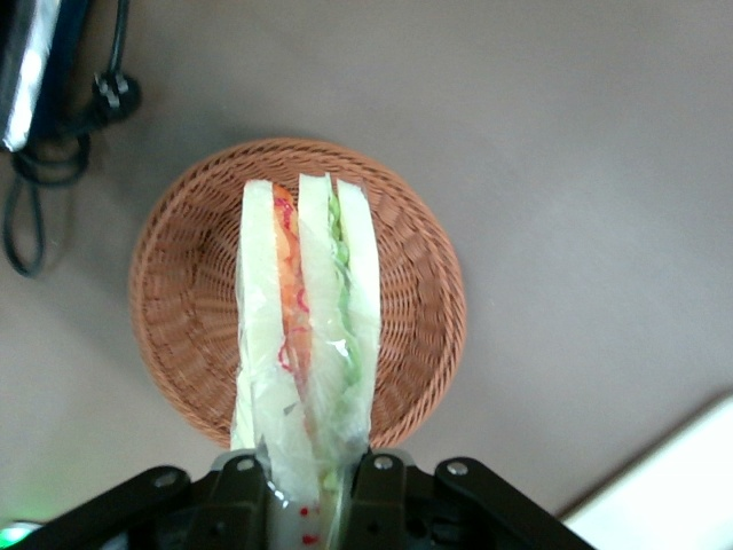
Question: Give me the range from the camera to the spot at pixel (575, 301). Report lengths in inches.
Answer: 16.1 inches

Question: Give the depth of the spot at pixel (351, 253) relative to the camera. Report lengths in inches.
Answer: 5.5 inches

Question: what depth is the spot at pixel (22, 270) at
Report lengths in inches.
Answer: 17.6 inches

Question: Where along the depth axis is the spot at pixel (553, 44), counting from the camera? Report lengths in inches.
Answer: 14.4 inches

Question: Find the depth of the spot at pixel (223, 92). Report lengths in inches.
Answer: 15.7 inches

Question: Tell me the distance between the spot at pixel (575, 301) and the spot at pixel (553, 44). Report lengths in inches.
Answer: 8.8 inches

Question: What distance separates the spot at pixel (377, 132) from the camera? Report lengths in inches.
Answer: 15.5 inches

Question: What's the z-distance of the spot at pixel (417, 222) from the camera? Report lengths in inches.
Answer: 13.7 inches

